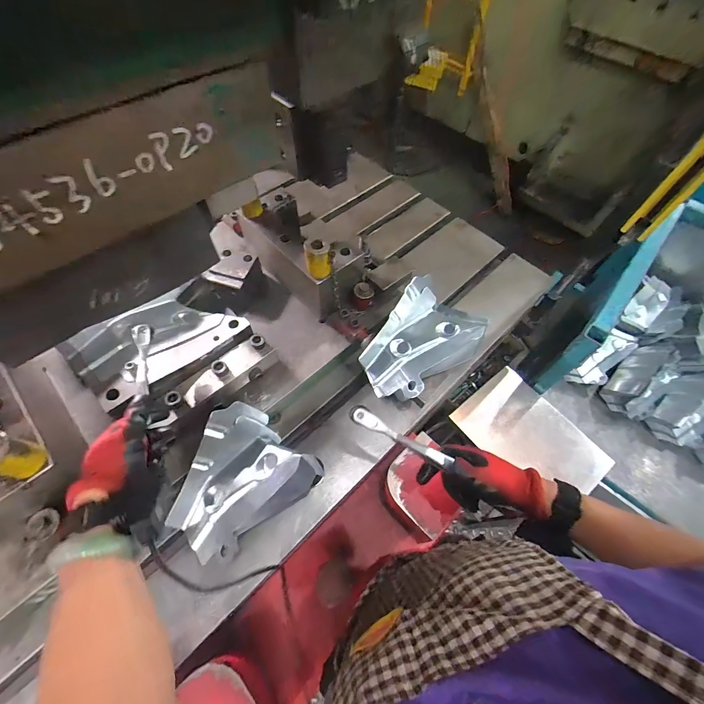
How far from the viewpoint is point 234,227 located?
2.419 feet

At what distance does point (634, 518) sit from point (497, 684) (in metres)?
0.27

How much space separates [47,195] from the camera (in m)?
0.23

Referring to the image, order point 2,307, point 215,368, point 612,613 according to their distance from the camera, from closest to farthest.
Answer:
point 612,613 < point 2,307 < point 215,368

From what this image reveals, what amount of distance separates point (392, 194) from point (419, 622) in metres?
0.96

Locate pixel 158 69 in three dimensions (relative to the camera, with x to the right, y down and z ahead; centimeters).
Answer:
(-13.0, -19.0, 23.2)

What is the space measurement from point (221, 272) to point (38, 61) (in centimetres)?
43.6

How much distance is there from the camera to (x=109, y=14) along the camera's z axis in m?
0.21

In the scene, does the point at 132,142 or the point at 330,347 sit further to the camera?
the point at 330,347

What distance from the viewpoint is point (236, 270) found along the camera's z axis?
0.64 meters

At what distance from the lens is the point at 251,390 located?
57.4 centimetres

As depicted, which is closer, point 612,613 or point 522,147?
point 612,613

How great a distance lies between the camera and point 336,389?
645 millimetres

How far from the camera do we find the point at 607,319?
2.409 ft

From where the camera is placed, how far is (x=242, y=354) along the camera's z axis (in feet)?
1.84

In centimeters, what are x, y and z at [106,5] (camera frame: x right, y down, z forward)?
(-14.4, -20.4, 20.3)

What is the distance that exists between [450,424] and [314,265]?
0.53 metres

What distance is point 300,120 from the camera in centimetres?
44.7

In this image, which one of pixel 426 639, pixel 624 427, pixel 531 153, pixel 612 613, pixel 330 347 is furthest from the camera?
pixel 531 153

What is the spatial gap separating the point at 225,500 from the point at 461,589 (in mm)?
354

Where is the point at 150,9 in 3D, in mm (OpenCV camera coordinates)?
(-123, -210, 212)

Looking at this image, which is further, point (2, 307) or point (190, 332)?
point (190, 332)

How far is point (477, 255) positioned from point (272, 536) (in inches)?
31.90
